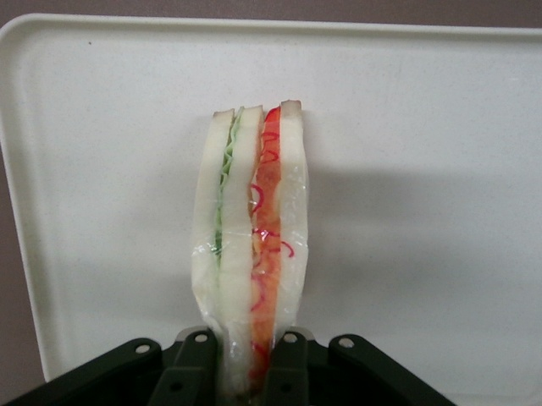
[request] For this image, determine the depth of pixel (8, 155). (Unit: inches)
[reply] about 7.9 inches
[request] Report the depth value at the sandwich located at (249, 245). (Unit: inches)
[reply] about 5.3 inches
[request] pixel (342, 21) or pixel (268, 358) nearer to camera
[reply] pixel (268, 358)
[request] From the camera, how far is pixel (44, 117), in inches?
[reply] about 7.8 inches
